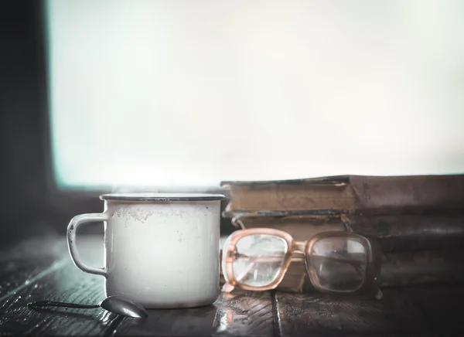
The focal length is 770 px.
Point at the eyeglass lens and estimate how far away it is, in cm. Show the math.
Location: (338, 263)
Edge pixels: (308, 253), (365, 273)
Size in pixels = sqrt((365 - 308)^2 + (273 - 253)^2) = 60 px
True size ≈ 4.9 cm
Depth = focal length * true size / size in pixels = 770 * 4.9 / 60 = 62.9 cm
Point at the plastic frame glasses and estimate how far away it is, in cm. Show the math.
Location: (307, 256)
Edge pixels: (222, 257), (380, 263)
Size in pixels = sqrt((380 - 222)^2 + (263 - 257)^2) = 158 px
True size ≈ 12.9 cm
Depth = focal length * true size / size in pixels = 770 * 12.9 / 158 = 62.9 cm
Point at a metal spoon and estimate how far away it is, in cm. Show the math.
Location: (106, 304)
Edge pixels: (27, 304), (146, 311)
Size in pixels = sqrt((146 - 27)^2 + (311 - 304)^2) = 119 px
True size ≈ 8.3 cm
Depth = focal length * true size / size in pixels = 770 * 8.3 / 119 = 53.7 cm
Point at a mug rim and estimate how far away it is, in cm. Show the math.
Location: (162, 196)
Edge pixels: (100, 196), (225, 198)
Size in pixels = sqrt((225 - 100)^2 + (198 - 196)^2) = 125 px
True size ≈ 8.9 cm
Depth = focal length * true size / size in pixels = 770 * 8.9 / 125 = 54.8 cm
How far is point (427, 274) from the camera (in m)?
0.665
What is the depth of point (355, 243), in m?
0.623
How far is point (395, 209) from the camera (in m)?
0.653
